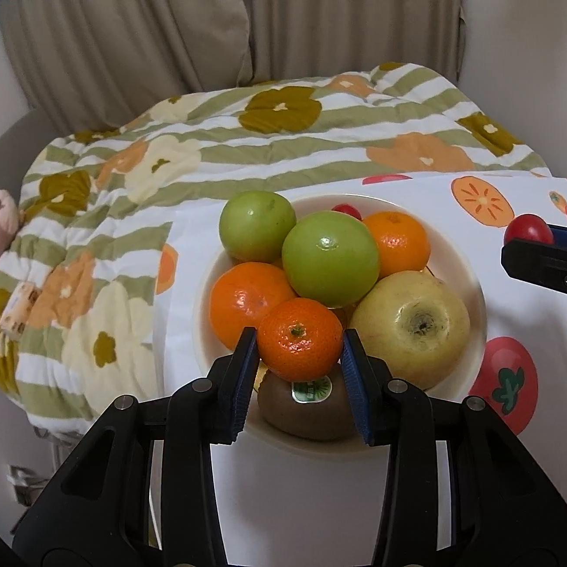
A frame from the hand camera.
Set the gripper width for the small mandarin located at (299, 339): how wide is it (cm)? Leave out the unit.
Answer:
3.5
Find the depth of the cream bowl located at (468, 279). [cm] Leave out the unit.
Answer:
16.5
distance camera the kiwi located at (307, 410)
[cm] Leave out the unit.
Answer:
12.1
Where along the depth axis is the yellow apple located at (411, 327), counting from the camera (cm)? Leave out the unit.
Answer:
12.0
